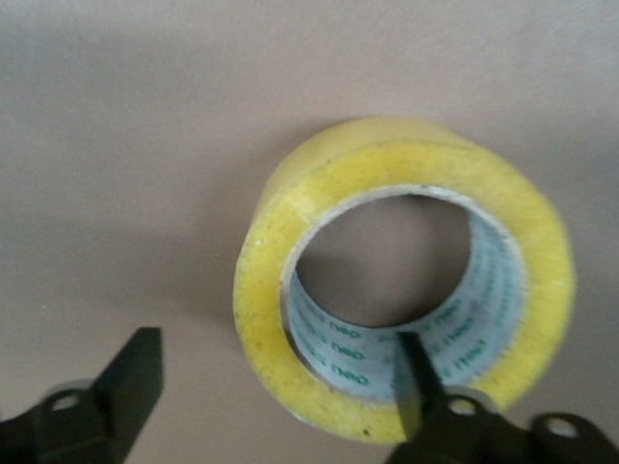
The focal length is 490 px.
Question: Tell me the sideways offset of the tape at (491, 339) relative to the end effector.
Answer: Right by 0.073 m

Question: How far does the tape lie from the point of view of this shot?
Answer: 0.167 m

